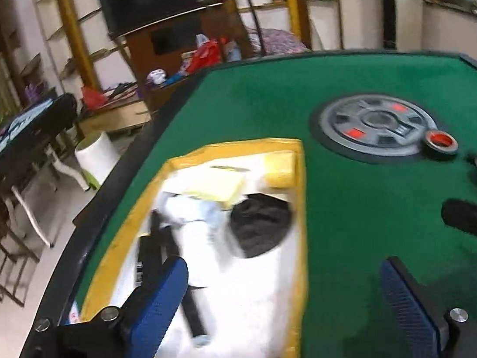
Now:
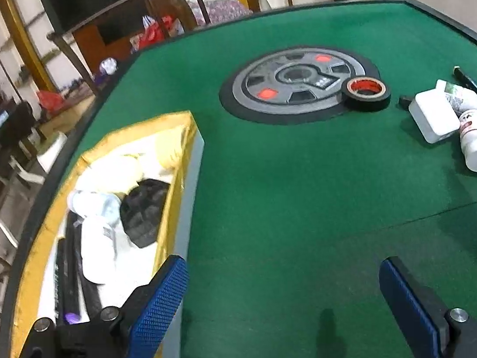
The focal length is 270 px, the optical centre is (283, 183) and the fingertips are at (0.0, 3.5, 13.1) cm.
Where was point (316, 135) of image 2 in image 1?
[401, 177]
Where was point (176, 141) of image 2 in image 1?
[286, 164]
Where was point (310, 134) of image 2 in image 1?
[396, 175]
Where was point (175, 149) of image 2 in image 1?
[285, 172]
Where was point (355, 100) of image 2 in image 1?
[433, 150]
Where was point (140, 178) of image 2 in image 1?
[249, 192]
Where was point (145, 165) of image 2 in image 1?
[250, 180]
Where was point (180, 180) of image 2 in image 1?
[304, 201]
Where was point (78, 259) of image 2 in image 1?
[171, 259]
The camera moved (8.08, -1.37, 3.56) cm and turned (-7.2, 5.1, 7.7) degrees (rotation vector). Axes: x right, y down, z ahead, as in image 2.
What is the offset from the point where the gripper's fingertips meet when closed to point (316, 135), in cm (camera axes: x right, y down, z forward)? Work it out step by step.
In image 1: (401, 177)
Lens distortion: too large to triangulate
Depth by eye ≈ 27.9 cm
Right of the camera = (x - centre x) * depth / focal length = (316 - 283) * 27.9 / 270 = 3.4 cm
Down from the camera = (y - centre y) * depth / focal length = (135 - 183) * 27.9 / 270 = -5.0 cm
From the fingertips = (right, down, depth) - fingertips = (3.4, -5.0, 27.9) - (0.0, 3.5, 13.1) = (3.4, -8.5, 14.8) cm
Would closing now pinch that exact spot? no
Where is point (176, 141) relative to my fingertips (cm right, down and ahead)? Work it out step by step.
In image 1: (286, 164)
Lens distortion: too large to triangulate
Depth by eye ≈ 25.2 cm
Right of the camera ≈ -10.7 cm
Down from the camera ≈ -4.2 cm
From the fingertips = (right, down, depth) - fingertips = (-10.7, -4.2, 25.2) - (0.0, 3.5, 13.1) = (-10.7, -7.7, 12.1) cm
Would closing now pinch that exact spot? no
